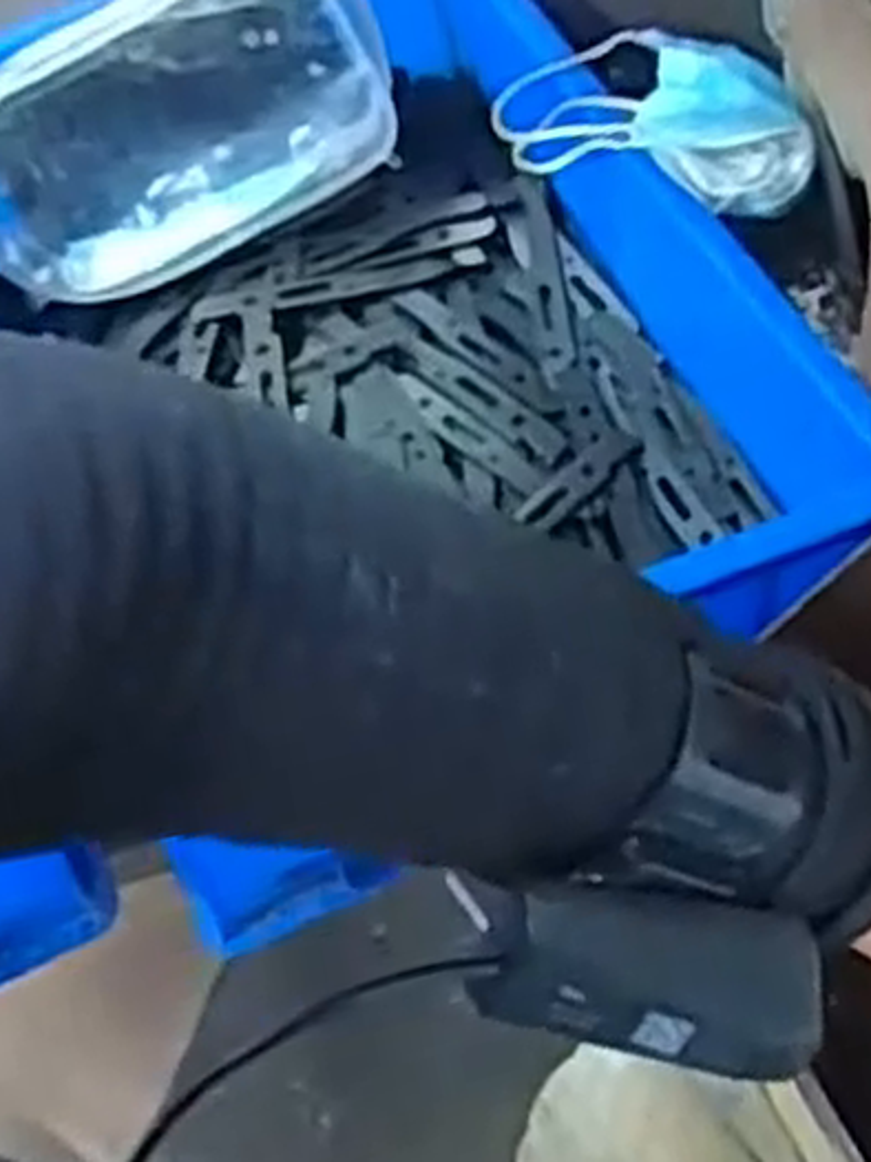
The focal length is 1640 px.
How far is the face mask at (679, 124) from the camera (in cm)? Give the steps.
Edge pixels: (497, 97), (816, 165)
True size ≈ 13.2 cm
Size in pixels = √((816 − 497)² + (165 − 97)²) = 326 px
Distance = focal length × true size ÷ size in pixels = 1640 × 13.2 ÷ 326 = 66.4 cm
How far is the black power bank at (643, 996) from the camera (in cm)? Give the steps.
Edge pixels: (492, 942), (824, 1007)
True size ≈ 7.0 cm
Size in pixels = √((824 − 492)² + (1007 − 942)²) = 338 px
Distance = focal length × true size ÷ size in pixels = 1640 × 7.0 ÷ 338 = 34.0 cm
